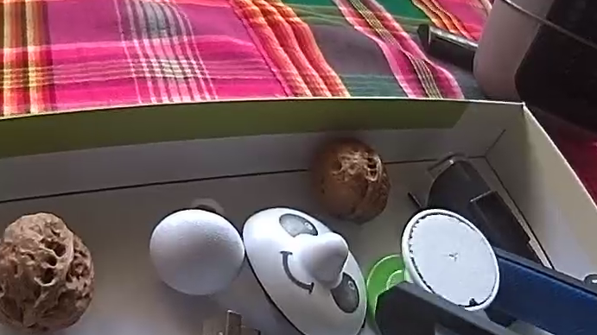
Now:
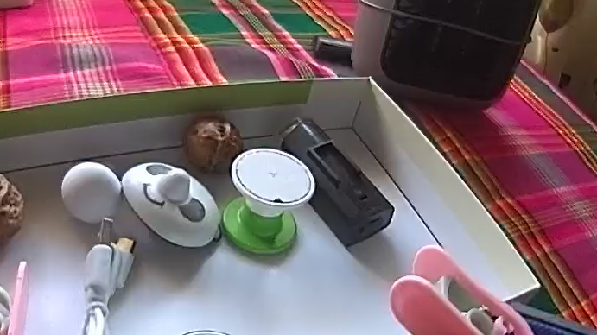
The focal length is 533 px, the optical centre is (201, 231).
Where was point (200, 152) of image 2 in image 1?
[342, 194]
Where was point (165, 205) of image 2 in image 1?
[314, 288]
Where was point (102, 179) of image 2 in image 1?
[218, 240]
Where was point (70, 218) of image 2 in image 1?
[158, 283]
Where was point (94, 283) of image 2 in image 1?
out of view
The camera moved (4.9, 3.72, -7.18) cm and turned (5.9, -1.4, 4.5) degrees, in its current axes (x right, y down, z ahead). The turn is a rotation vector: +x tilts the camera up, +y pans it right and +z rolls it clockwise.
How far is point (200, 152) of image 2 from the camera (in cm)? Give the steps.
Match in image 1: (342, 194)
Lens distortion: small
With the camera's turn undone = (342, 194) rotated by (-5.9, 1.4, -4.5) degrees = (354, 237)
Disparity in x = 354 - 200 = 154 px
Pixels from centre = 354 - 201 = 153 px
Depth = (focal length * move right - pixels from centre * move ahead) / disparity = (533 * 4.9 - 153 * (-7.18)) / 154 = (2611.7 - (-1098.54)) / 154 = 3710.24 / 154 = 24.1 cm
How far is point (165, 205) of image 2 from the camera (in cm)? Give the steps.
Match in image 1: (314, 288)
Lens distortion: small
With the camera's turn undone = (314, 288) rotated by (-5.9, 1.4, -4.5) degrees = (336, 335)
Disparity in x = 336 - 165 = 171 px
Pixels from centre = 336 - 201 = 135 px
Depth = (focal length * move right - pixels from centre * move ahead) / disparity = (533 * 4.9 - 135 * (-7.18)) / 171 = (2611.7 - (-969.3)) / 171 = 3581 / 171 = 20.9 cm
